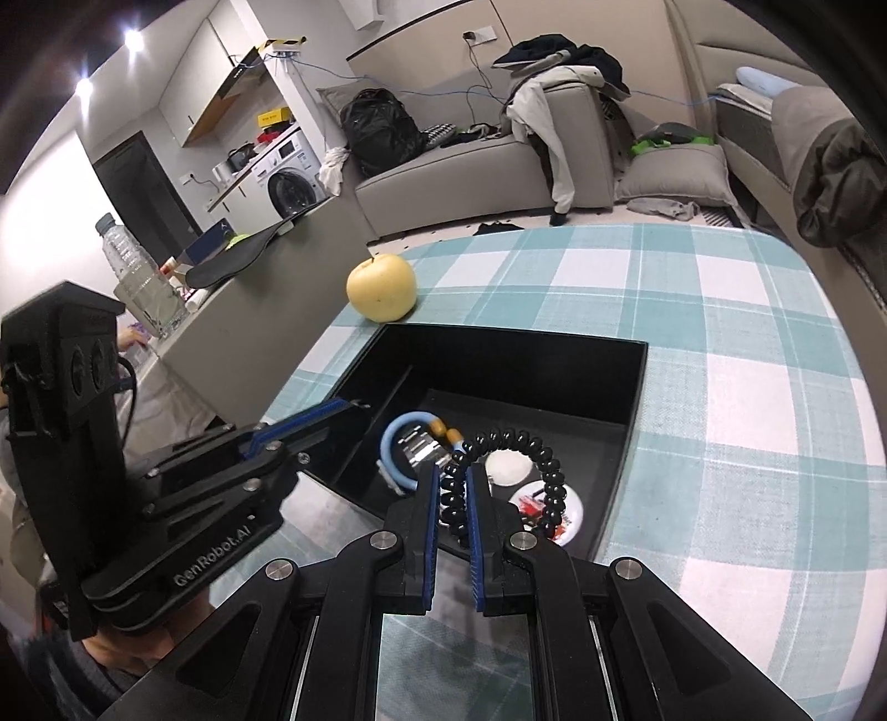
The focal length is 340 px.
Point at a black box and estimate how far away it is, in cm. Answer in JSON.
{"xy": [568, 389], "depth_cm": 19.5}
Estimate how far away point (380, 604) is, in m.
0.064
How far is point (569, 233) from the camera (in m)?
0.375
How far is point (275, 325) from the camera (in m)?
0.414
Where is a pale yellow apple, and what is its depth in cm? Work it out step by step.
Pixel: (380, 289)
Edge pixels: (351, 303), (414, 275)
Size in pixels = √((414 - 351)² + (303 - 275)²) = 69 px
Physical size ≈ 7.3 cm
Distance = focal length · physical size / size in pixels = 340 · 7.3 / 69 = 36.0 cm
